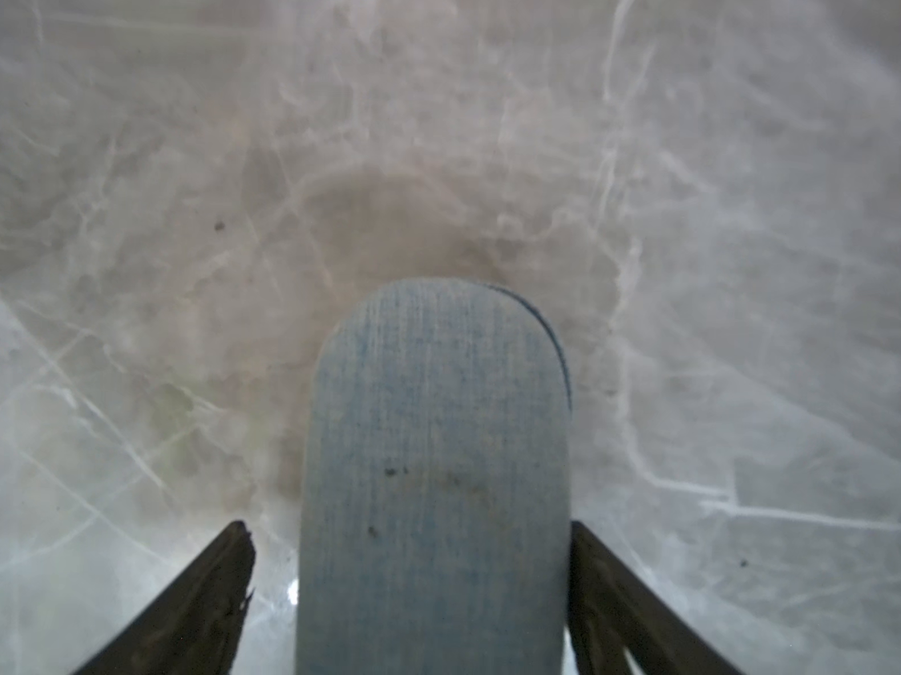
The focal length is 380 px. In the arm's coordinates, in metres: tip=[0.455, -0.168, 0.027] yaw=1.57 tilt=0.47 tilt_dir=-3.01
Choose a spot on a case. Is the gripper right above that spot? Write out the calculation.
Case: at (432, 465)
Spot straight below the gripper: (403, 545)
Gap right in the picture ≈ 0.007 m
Gap up in the picture ≈ 0.025 m
Picture right, in the arm's axes = (cos(yaw), sin(yaw)) = (cos(1.57), sin(1.57)) = (0.001, 1.000)
Picture up, in the arm's axes = (-sin(yaw), cos(yaw)) = (-1.000, 0.001)
Move = gap right × picture right + gap up × picture up = 0.007 × (0.001, 1.000) + 0.025 × (-1.000, 0.001) = (-0.025, 0.007) m
Goal = tip + move = (0.455, -0.168) + (-0.025, 0.007) = (0.430, -0.161) m
Distance to move = √((-0.025)² + 0.007²) = 0.026 m
Lined up (within 0.02 m)? 0.026 ≥ 0.02, so no
